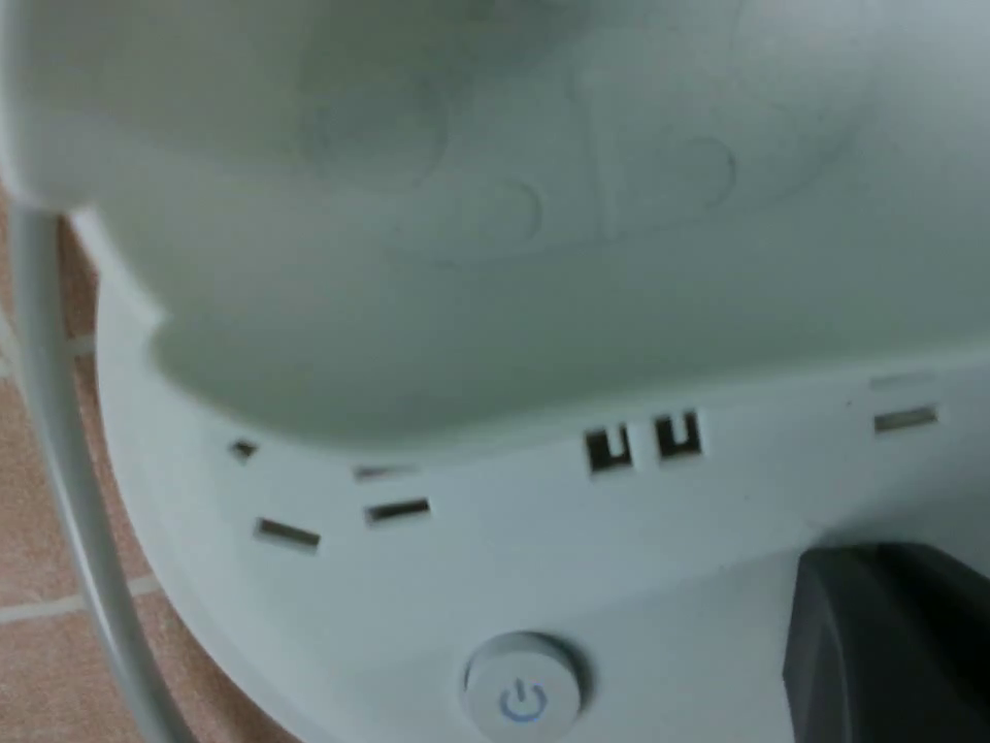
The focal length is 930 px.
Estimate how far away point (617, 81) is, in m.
0.11
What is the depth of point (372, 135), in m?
0.11
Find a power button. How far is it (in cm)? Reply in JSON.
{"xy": [523, 702], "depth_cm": 12.4}
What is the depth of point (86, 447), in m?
0.14
